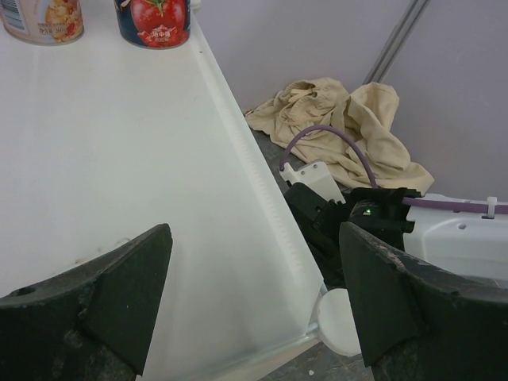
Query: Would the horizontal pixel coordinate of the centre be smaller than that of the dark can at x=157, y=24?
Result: no
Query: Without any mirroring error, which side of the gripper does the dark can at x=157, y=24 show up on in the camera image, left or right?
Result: left
